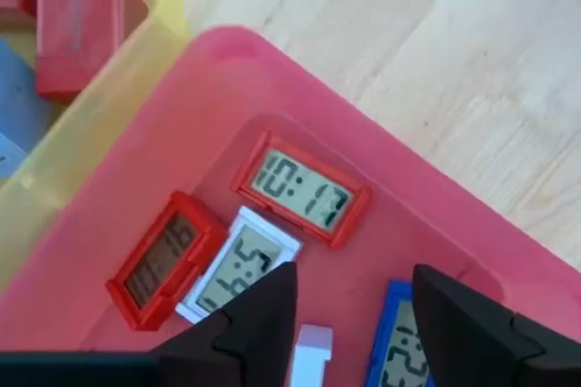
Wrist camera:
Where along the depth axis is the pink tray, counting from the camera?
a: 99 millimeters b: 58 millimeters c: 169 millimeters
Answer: c: 169 millimeters
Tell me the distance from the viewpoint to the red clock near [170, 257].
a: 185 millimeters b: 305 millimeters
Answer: a: 185 millimeters
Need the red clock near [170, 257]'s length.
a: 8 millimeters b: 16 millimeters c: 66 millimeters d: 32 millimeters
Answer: c: 66 millimeters
